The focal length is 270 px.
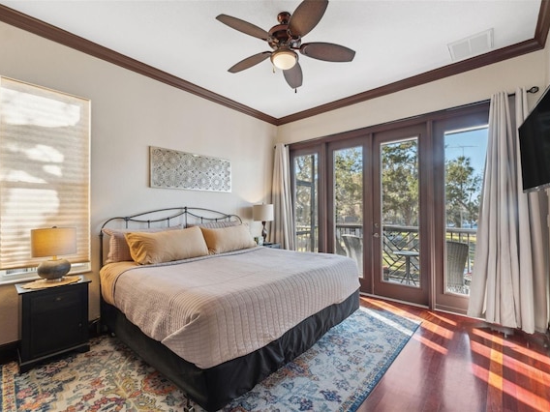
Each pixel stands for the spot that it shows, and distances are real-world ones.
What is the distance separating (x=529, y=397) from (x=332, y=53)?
2.88 meters

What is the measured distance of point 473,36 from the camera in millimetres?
2581

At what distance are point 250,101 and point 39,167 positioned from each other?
2.76m

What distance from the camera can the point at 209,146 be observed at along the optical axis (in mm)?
4034

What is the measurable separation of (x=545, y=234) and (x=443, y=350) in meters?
1.52

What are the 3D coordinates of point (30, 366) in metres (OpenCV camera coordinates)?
(-1.88, 1.24, 2.19)

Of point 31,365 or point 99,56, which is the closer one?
point 31,365

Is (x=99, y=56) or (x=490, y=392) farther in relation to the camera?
(x=99, y=56)

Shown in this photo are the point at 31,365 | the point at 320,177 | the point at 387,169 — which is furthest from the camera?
the point at 320,177

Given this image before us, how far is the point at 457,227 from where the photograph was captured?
320 centimetres

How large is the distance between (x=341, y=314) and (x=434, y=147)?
234cm

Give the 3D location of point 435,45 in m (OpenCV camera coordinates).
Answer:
(1.66, -1.66, 2.76)

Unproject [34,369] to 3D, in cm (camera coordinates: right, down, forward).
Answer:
(-186, 127, 220)

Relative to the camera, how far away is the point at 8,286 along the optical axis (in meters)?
2.43

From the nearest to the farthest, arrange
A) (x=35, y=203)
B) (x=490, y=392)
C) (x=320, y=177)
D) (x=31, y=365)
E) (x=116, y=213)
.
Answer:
(x=490, y=392) < (x=31, y=365) < (x=35, y=203) < (x=116, y=213) < (x=320, y=177)

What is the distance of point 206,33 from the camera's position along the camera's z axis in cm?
266

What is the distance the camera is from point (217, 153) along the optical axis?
414 cm

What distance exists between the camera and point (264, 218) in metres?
4.35

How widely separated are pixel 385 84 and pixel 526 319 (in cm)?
309

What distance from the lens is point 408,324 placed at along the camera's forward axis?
114 inches

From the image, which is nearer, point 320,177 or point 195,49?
point 195,49

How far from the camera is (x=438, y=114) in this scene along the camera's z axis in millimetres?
3285

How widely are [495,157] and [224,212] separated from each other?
344 centimetres
